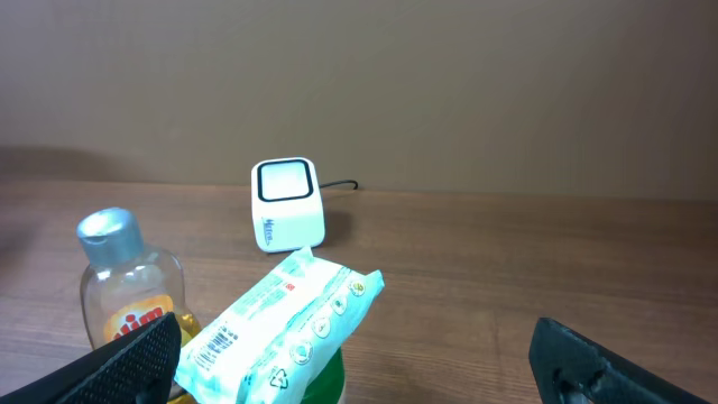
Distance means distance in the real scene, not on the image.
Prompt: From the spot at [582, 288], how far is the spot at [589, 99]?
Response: about 28.8 cm

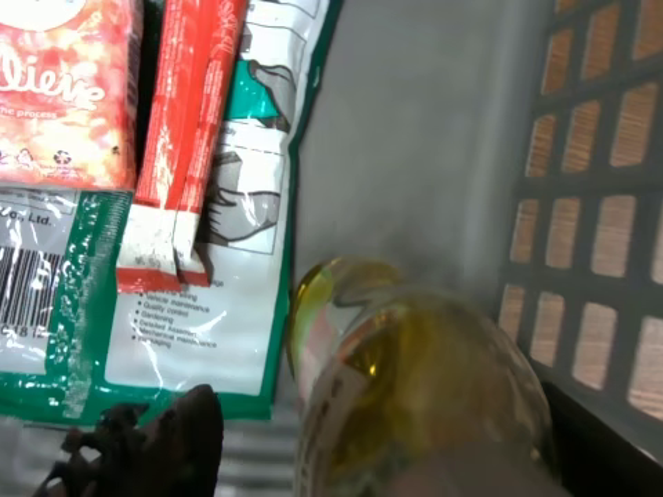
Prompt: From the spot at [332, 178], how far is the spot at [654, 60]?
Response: about 12.2 cm

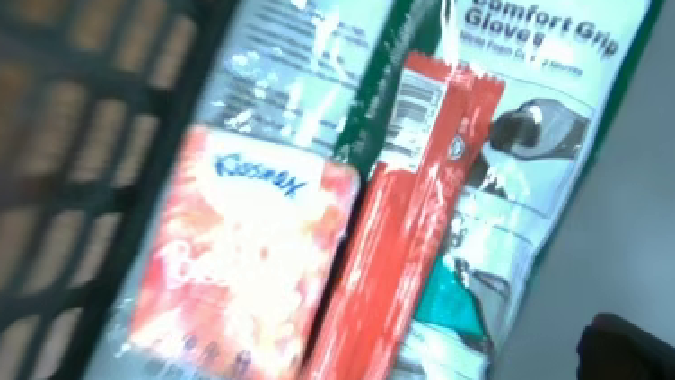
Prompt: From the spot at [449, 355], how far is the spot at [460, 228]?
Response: about 3.9 cm

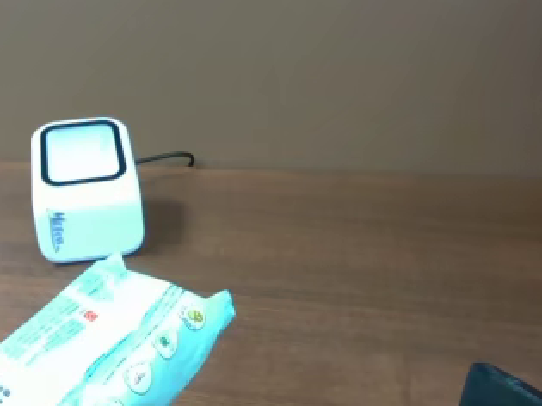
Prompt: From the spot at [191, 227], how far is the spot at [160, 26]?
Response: about 21.4 cm

